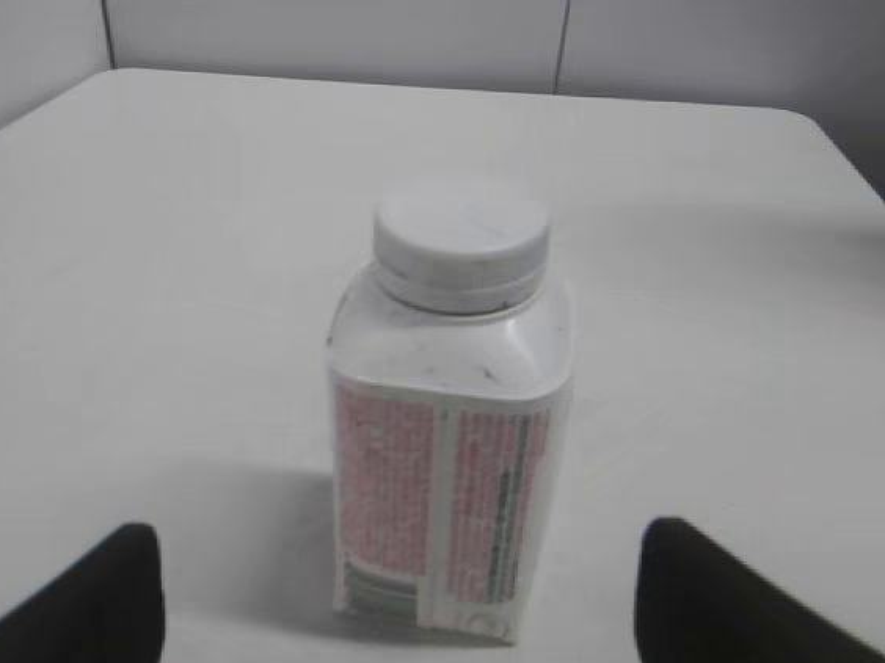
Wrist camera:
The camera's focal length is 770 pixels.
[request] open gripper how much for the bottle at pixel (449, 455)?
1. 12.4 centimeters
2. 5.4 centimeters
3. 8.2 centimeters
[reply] 2
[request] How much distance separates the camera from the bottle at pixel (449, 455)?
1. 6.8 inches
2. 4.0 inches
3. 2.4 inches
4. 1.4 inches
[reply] 1
